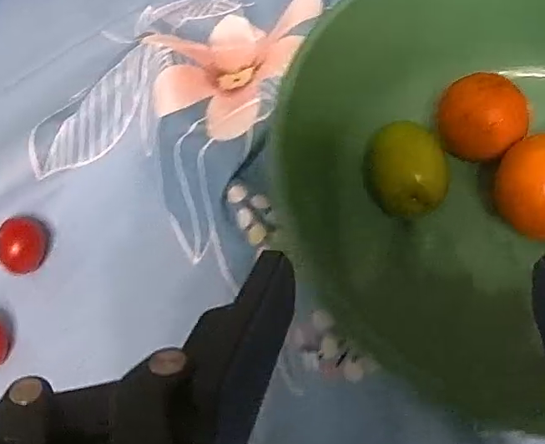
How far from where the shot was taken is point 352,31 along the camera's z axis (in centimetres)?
19.1

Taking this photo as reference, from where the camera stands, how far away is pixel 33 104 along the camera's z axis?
30.1 centimetres

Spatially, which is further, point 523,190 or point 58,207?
point 58,207

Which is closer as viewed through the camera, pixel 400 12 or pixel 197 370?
pixel 197 370

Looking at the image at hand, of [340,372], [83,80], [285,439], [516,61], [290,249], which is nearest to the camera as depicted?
[290,249]

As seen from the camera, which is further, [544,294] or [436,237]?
[436,237]

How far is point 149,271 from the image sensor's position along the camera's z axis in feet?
0.794

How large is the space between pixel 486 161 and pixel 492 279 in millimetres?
52

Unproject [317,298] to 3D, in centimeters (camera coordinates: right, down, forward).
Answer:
(1.1, 2.0, 13.7)

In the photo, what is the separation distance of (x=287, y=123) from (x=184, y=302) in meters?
0.105

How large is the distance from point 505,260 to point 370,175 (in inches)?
2.65

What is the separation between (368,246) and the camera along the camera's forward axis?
0.209m

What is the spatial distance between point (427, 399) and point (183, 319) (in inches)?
5.27

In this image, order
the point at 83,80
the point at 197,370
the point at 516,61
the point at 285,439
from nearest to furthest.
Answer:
the point at 197,370 → the point at 285,439 → the point at 516,61 → the point at 83,80

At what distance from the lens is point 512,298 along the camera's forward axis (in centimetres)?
19.0

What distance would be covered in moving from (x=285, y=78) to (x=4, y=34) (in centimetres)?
31.3

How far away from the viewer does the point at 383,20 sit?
19.7 cm

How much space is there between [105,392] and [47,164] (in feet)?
0.662

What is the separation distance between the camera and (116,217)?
0.257 m

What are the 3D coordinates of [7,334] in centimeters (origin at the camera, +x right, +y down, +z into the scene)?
(-14.5, 6.4, 24.5)

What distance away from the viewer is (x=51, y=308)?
246mm

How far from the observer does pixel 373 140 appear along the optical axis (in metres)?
0.213

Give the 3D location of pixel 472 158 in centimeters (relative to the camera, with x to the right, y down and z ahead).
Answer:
(8.7, -2.7, 21.0)
